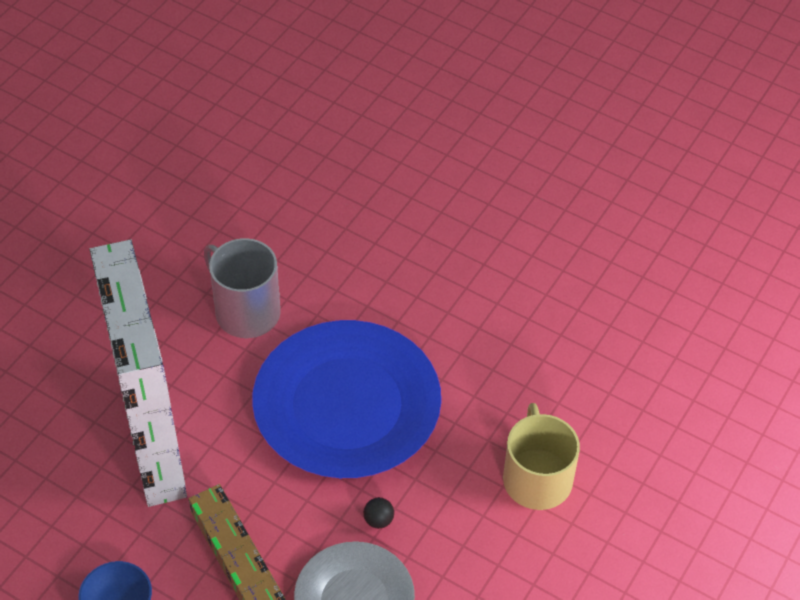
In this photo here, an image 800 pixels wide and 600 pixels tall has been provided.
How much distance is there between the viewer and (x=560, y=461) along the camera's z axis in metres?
2.102

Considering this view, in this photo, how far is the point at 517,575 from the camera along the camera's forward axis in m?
2.007

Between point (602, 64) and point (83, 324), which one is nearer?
point (83, 324)

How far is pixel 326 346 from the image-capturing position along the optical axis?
86.59 inches

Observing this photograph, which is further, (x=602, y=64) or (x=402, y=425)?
(x=602, y=64)

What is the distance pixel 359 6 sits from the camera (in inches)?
103.14

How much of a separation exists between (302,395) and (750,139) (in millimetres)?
823

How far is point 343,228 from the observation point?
233.9cm

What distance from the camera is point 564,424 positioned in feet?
6.701

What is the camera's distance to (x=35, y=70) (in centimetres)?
252.1

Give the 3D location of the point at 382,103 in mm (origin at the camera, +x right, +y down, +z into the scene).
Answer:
(-27, -306, 2490)

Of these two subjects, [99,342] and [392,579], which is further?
[99,342]

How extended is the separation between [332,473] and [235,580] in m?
0.200

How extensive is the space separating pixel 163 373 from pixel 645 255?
2.635 ft

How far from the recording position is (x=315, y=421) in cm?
213.4

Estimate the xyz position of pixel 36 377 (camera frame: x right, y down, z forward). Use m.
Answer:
(-0.494, 0.105, 2.174)

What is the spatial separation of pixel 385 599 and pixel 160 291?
57.5 cm
